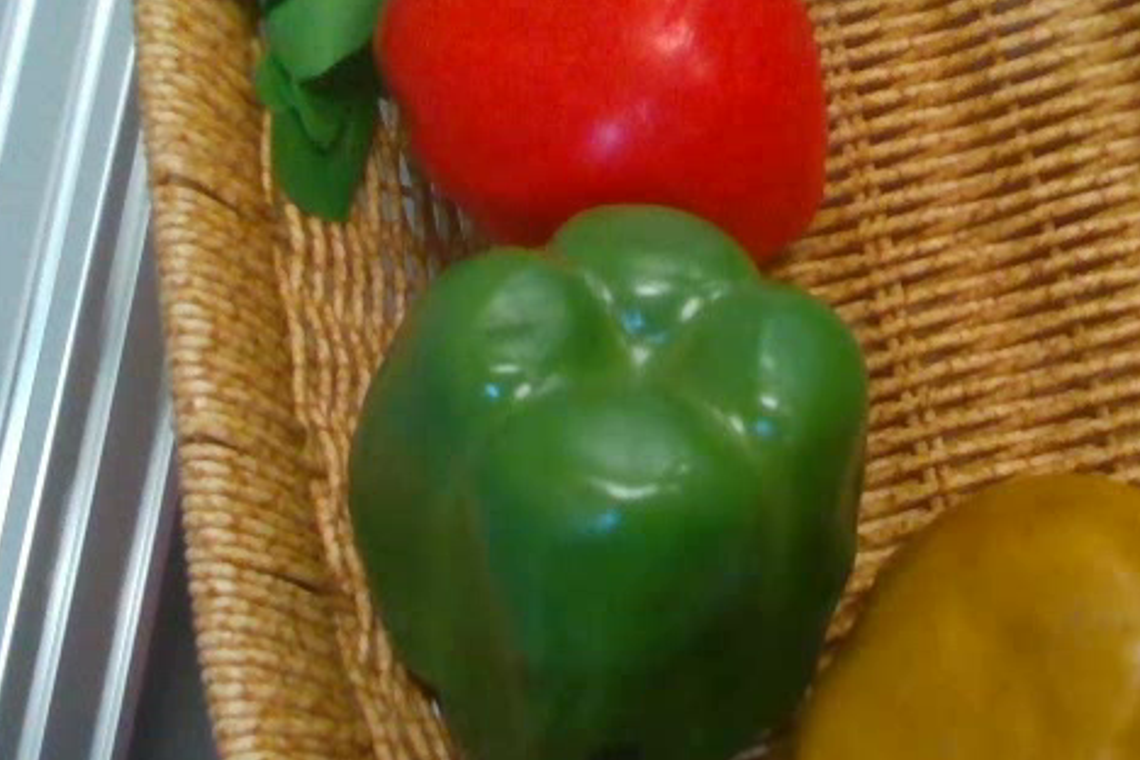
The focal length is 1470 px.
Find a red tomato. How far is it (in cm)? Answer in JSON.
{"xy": [600, 84], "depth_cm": 22.5}
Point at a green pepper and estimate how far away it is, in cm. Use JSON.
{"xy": [615, 498], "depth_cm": 18.1}
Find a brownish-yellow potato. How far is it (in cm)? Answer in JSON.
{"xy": [1014, 739], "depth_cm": 19.3}
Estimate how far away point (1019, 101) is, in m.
0.267
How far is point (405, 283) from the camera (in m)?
0.274
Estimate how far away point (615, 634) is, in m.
0.192
